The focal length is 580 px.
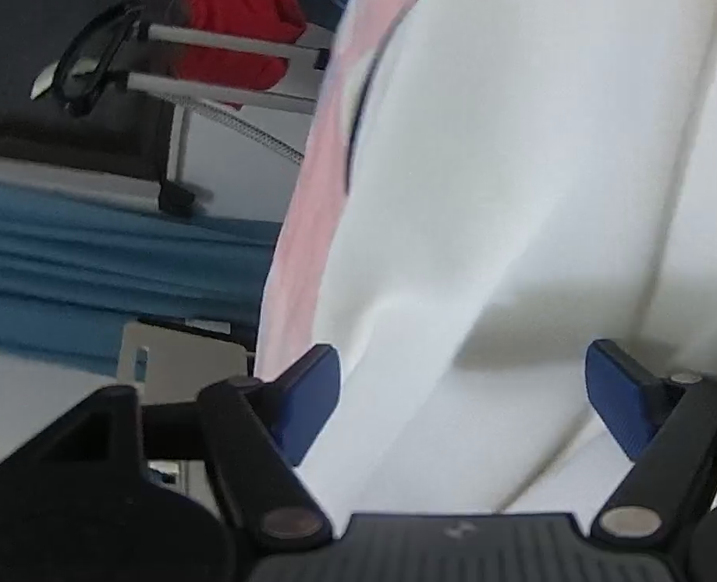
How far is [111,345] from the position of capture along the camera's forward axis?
8.009ft

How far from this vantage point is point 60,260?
2.060 meters

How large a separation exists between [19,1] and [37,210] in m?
0.735

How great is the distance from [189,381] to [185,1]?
104.3cm

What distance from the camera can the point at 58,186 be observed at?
200.1 centimetres

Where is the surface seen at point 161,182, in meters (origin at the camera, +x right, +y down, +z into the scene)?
(-0.748, -0.385, 2.066)

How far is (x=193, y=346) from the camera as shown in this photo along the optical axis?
5.835 ft

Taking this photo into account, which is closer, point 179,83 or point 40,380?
point 179,83

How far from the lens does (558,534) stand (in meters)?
0.058

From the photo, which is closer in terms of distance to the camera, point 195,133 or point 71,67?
point 71,67

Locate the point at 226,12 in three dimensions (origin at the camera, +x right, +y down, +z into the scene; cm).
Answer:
(-33.3, -63.6, 123.5)

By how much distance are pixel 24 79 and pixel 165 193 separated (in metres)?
0.707

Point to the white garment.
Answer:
[531, 123]

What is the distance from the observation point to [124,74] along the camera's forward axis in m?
1.099

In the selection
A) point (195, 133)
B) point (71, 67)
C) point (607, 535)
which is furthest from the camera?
point (195, 133)

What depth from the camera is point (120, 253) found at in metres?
2.099

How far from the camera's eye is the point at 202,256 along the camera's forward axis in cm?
213.4

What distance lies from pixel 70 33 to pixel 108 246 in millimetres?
787
